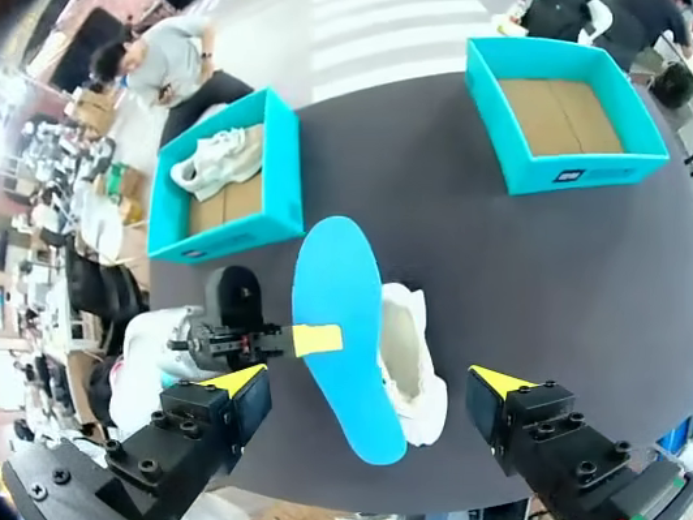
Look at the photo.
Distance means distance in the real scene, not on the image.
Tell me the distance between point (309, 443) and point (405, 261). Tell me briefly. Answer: Close to 0.434 meters.
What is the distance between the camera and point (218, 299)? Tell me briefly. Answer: Somewhere near 0.252 meters.
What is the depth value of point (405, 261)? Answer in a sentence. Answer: Its depth is about 0.481 meters.
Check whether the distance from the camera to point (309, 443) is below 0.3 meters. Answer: no
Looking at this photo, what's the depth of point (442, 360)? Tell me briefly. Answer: 0.435 meters.
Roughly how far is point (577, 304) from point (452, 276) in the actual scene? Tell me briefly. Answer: Estimated: 0.256 meters.
